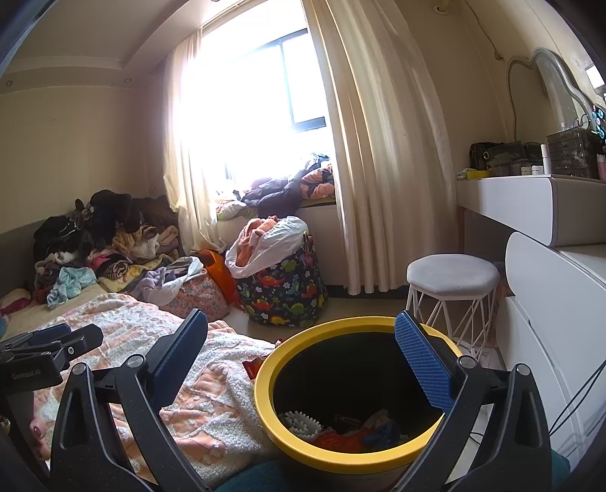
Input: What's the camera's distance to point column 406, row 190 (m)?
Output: The depth is 1.133 meters.
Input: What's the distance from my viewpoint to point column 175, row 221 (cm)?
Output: Its depth is about 180.0 centimeters.
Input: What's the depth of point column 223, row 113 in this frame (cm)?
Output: About 233.7 centimeters.
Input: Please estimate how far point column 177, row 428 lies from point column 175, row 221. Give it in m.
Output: Around 1.918 meters.
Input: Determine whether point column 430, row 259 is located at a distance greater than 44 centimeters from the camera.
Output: Yes.
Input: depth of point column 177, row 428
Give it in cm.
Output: 19.2 centimeters.
